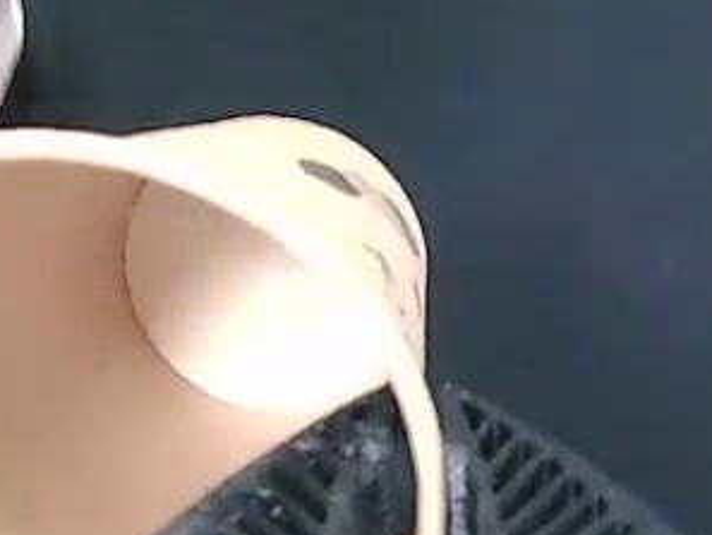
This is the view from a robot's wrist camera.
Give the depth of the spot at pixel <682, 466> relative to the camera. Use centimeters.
around 33.8 centimeters
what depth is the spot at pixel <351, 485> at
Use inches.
around 4.5 inches
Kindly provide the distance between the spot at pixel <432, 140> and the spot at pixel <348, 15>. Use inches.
around 1.8 inches
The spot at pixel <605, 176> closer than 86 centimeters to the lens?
yep
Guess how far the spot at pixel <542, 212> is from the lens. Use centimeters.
around 34.5 centimeters
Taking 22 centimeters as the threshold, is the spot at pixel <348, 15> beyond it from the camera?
yep
